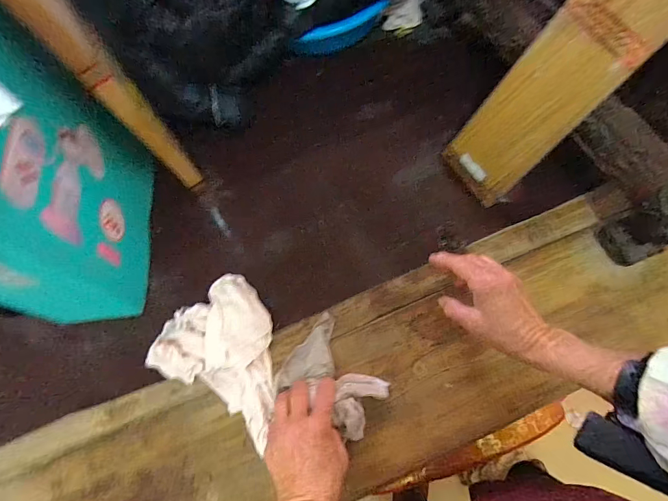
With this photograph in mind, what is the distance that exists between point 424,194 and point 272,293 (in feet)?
0.883

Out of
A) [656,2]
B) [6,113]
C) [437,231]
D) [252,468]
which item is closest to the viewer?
[6,113]

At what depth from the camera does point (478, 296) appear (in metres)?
0.372

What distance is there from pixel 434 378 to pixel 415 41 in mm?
599

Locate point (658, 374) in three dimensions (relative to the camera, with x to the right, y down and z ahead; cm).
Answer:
(23.5, 9.0, 27.0)

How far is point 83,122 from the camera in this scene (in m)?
0.423

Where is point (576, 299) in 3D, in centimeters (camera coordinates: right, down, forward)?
(32.1, 6.5, 49.4)

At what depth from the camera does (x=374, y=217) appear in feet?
1.886

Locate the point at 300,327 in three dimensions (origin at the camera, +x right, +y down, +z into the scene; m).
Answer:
(-0.044, 0.102, 0.494)

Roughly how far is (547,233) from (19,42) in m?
0.637

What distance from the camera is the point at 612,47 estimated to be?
365mm

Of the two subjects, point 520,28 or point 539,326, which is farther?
point 520,28

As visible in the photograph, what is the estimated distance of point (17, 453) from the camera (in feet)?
1.481

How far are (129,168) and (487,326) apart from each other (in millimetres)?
488

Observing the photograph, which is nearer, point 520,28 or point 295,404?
point 295,404

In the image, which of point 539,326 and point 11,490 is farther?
point 11,490

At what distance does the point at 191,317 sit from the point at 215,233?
0.142 metres

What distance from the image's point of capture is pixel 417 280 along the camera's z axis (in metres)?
0.515

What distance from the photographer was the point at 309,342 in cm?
47.1

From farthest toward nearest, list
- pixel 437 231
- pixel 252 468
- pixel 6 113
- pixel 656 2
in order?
1. pixel 437 231
2. pixel 252 468
3. pixel 656 2
4. pixel 6 113

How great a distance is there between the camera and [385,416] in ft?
1.453

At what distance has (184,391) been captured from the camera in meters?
0.464

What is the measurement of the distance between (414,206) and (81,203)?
1.383 feet
